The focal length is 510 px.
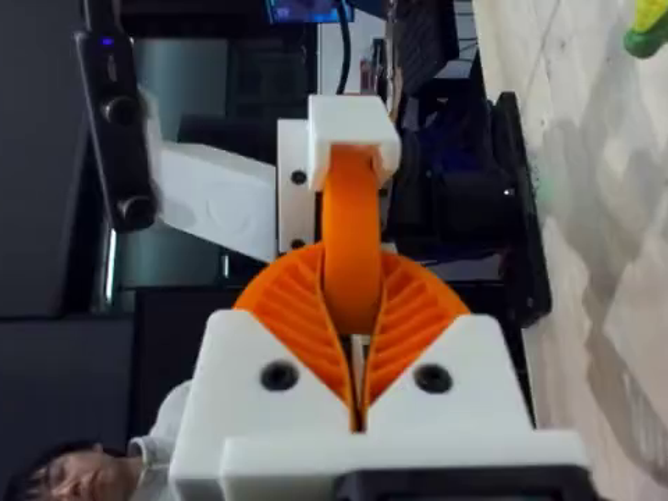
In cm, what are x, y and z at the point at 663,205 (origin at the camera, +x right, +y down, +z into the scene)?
(15.6, -2.2, 23.8)

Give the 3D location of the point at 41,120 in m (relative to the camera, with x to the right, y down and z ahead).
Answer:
(-1.321, -0.589, 2.309)

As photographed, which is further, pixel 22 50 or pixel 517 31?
pixel 22 50

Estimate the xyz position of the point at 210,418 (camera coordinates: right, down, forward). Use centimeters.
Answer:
(-2.8, 3.8, 11.6)

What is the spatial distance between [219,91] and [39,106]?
1285 millimetres

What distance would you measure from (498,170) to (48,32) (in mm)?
2706

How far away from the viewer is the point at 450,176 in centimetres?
41.7

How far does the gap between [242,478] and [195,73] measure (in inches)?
142.36

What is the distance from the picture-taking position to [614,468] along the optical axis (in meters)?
0.289

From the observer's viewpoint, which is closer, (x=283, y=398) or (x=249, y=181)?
(x=283, y=398)

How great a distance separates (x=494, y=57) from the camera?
18.79 inches

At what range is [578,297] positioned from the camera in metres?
0.325

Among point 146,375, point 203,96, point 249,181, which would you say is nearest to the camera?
point 249,181

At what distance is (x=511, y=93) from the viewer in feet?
1.407

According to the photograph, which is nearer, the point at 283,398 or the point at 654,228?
the point at 283,398

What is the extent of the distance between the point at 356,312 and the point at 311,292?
0.018 m

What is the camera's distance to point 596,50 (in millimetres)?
294

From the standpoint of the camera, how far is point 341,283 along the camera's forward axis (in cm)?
16.5

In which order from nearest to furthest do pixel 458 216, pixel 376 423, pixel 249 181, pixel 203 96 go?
pixel 376 423
pixel 249 181
pixel 458 216
pixel 203 96

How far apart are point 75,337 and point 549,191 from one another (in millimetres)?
1974

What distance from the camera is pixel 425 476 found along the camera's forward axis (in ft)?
0.324

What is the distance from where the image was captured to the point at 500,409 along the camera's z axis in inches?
4.61
